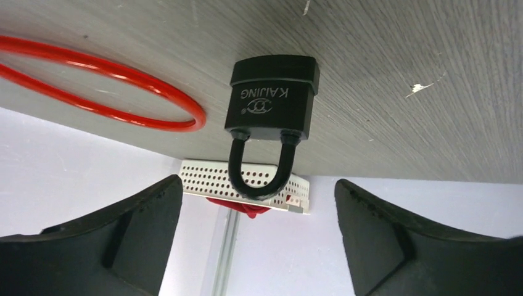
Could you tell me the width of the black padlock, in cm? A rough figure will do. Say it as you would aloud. five centimetres
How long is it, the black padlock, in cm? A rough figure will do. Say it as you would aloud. nine centimetres
